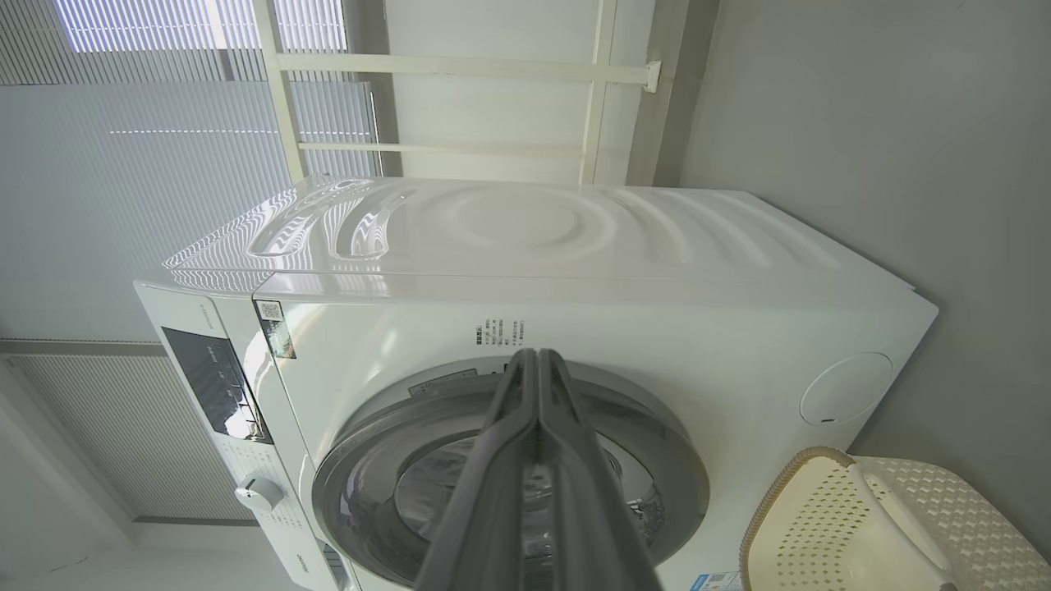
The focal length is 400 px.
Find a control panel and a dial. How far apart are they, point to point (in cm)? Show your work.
Control panel: pixel (214, 381), depth ≈ 39.5 cm
Dial: pixel (259, 494), depth ≈ 45.6 cm
Offset across the image ≈ 14.6 cm
Depth offset = 45.6 − 39.5 = 6.1 cm
Total distance = √(offset across the image² + depth offset²) = √(14.6² + 6.1²) = 15.8 cm
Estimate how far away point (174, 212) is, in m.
1.194
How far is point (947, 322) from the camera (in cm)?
39.9
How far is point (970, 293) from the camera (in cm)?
37.8
